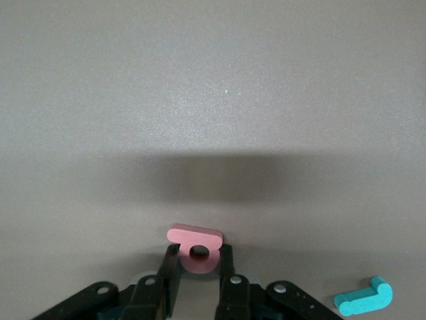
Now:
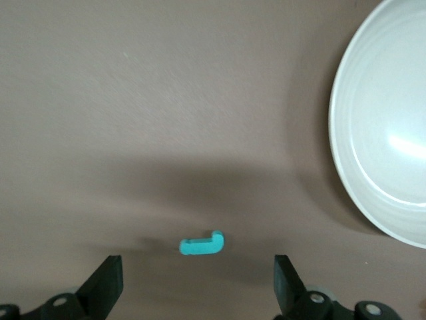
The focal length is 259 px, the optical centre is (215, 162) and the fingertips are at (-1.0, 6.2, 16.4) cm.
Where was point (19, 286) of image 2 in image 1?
out of view
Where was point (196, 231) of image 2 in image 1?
[349, 281]
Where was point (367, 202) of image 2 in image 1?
out of view
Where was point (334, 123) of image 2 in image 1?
out of view
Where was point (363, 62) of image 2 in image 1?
out of view
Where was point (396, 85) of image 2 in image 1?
out of view
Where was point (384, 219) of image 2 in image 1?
out of view
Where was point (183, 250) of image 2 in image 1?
[344, 311]
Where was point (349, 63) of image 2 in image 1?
out of view
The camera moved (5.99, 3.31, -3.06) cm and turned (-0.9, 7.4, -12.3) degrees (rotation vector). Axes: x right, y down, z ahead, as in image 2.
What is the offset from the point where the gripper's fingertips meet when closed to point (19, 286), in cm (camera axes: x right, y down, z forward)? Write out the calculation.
Match in image 1: out of view, so can't triangulate
Depth by eye ≈ 19.0 cm
Right of the camera = (x − centre x) × depth ÷ focal length = (19 − 215) × 19.0 ÷ 259 = -14.4 cm
Down from the camera = (y − centre y) × depth ÷ focal length = (286 − 162) × 19.0 ÷ 259 = 9.1 cm
From the fingertips = (right, down, depth) − fingertips = (-14.4, 9.1, 19.0) − (-1.0, 6.2, 16.4) = (-13.4, 2.9, 2.6) cm
Would the fingertips close on that exact spot? no
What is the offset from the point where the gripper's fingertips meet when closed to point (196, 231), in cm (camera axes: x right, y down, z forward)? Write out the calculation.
Match in image 1: (349, 281)
Lens distortion: small
Corrected for the turn = (349, 281) rotated by (0.9, -7.4, 12.3) degrees = (283, 291)
Parallax in x = 283 − 196 = 87 px
Pixels from centre = 283 − 215 = 68 px
Depth = (focal length × move right − pixels from centre × move ahead) ÷ parallax = (259 × 5.99 − 68 × (-3.06)) ÷ 87 = (1551.41 − (-208.08)) ÷ 87 = 1759.49 ÷ 87 = 20.2 cm
Right of the camera = (x − centre x) × depth ÷ focal length = (196 − 215) × 20.2 ÷ 259 = -1.5 cm
Down from the camera = (y − centre y) × depth ÷ focal length = (231 − 162) × 20.2 ÷ 259 = 5.4 cm
From the fingertips = (right, down, depth) − fingertips = (-1.5, 5.4, 20.2) − (-1.0, 6.2, 16.4) = (-0.5, -0.8, 3.8) cm
Would the fingertips close on that exact spot? no
